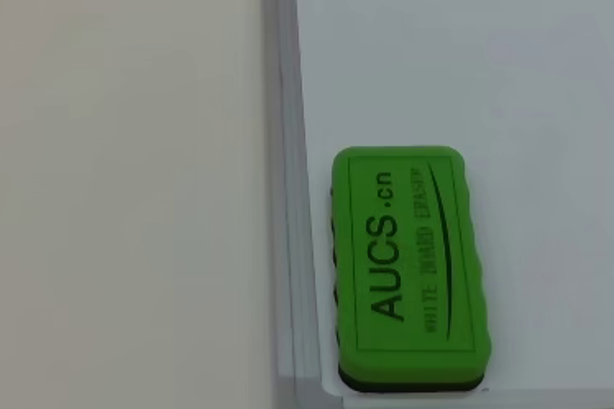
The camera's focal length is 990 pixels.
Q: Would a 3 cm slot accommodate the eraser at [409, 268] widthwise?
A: No
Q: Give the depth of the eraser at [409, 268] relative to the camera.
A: 36.5 cm
